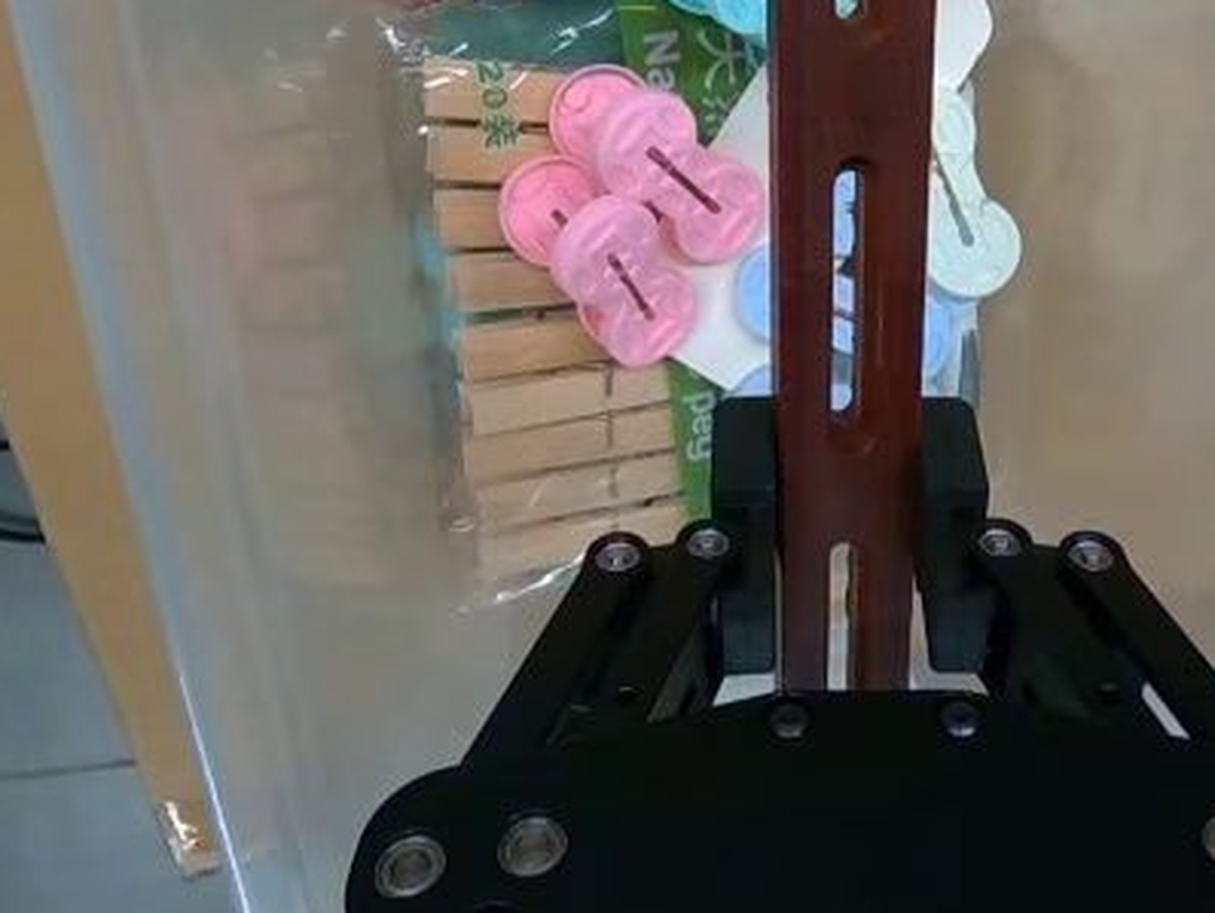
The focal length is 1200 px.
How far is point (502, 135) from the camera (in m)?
0.27
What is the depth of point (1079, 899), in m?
0.10
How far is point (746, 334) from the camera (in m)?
0.29
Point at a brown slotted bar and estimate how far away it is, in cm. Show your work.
Pixel: (856, 38)
Endpoints: (770, 134), (929, 134)
Size in pixels = 929 − 770 = 159 px
True size ≈ 2.0 cm
Depth = focal length × true size ÷ size in pixels = 1200 × 2.0 ÷ 159 = 15.1 cm
